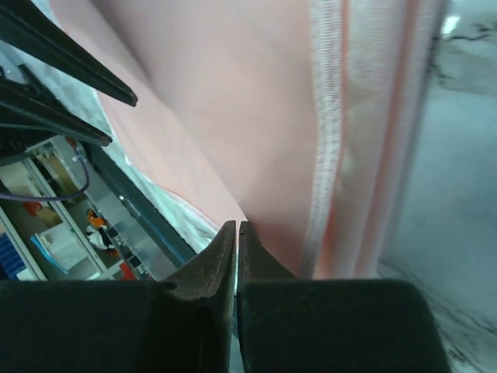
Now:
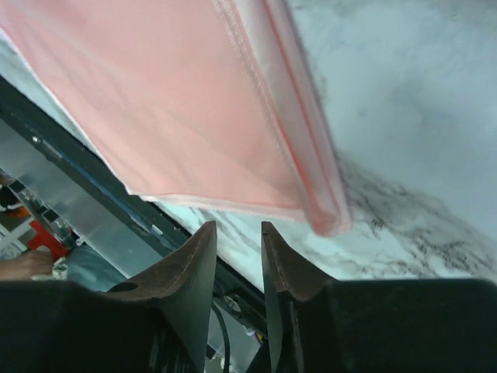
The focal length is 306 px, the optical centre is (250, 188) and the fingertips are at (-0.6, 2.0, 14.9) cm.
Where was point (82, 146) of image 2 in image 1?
[154, 208]
